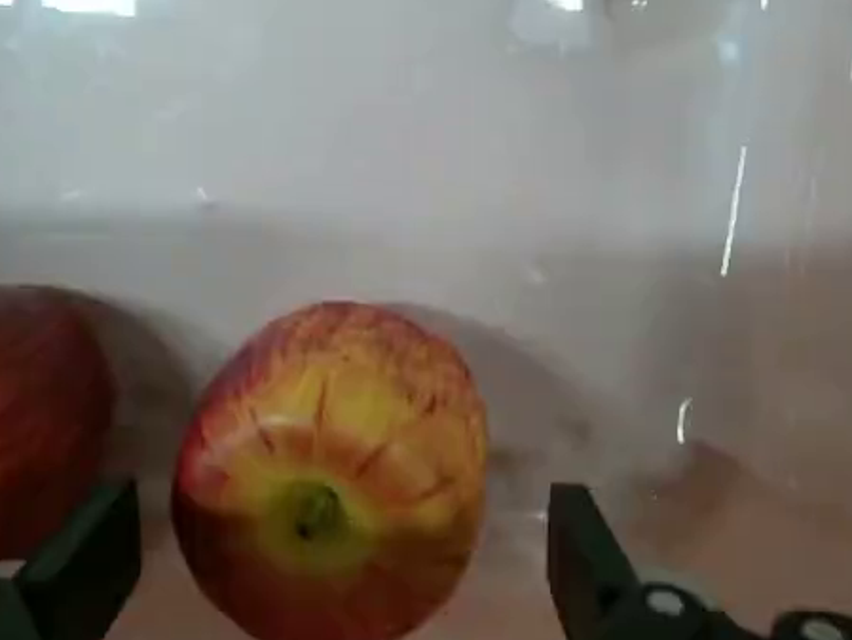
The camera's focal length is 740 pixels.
In reality, the apple near (331, 479) is 61 millimetres wide.
